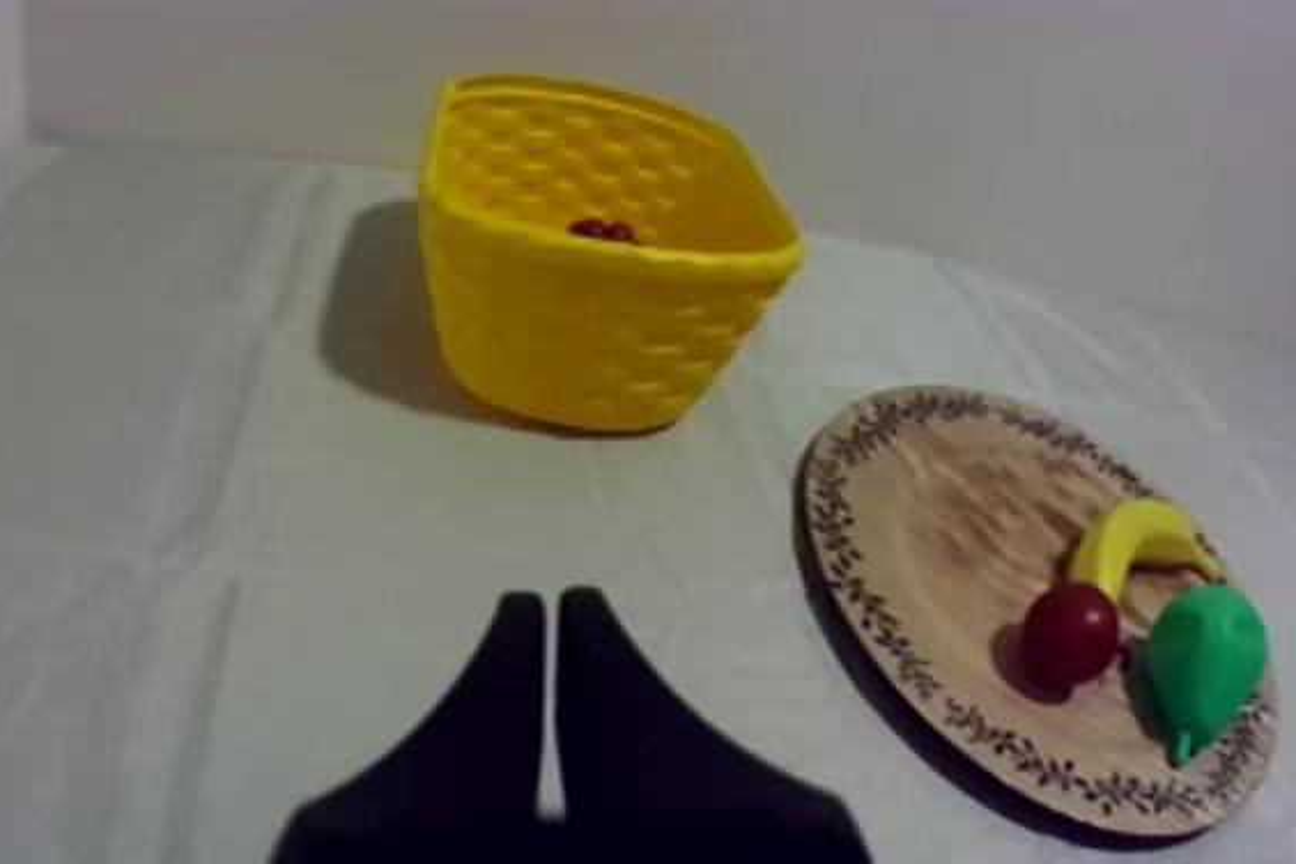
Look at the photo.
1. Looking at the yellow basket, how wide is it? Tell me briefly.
Around 0.170 meters across.
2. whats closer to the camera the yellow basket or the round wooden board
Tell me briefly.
The yellow basket, it seems.
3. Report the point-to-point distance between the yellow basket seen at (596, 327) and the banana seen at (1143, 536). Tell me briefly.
Roughly 0.339 meters in a straight line.
